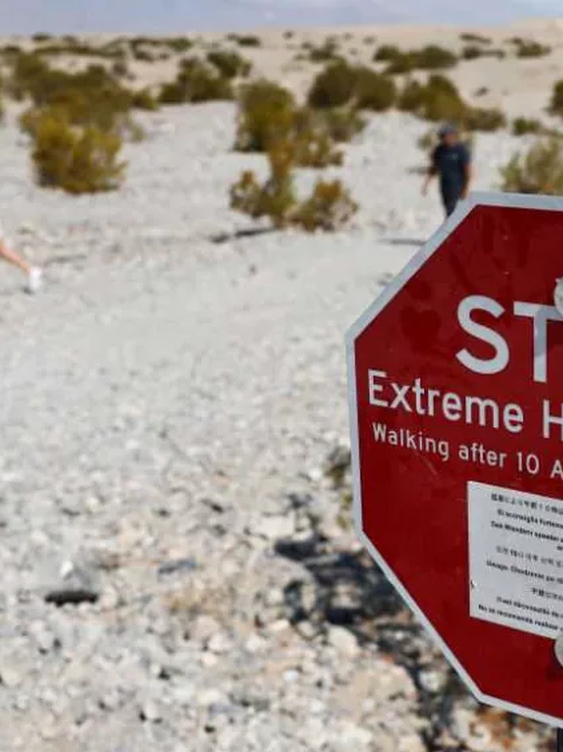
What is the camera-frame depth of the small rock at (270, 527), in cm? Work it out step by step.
Opposite edges: (250, 530), (295, 526)
True span across the line of sight ≈ 19.7 cm
Span in the image = √((295 − 250)² + (530 − 526)²) = 45 px
Focal length ≈ 1180 px
Distance = focal length × true span / span in the image = 1180 × 19.7 / 45 = 516.6 cm
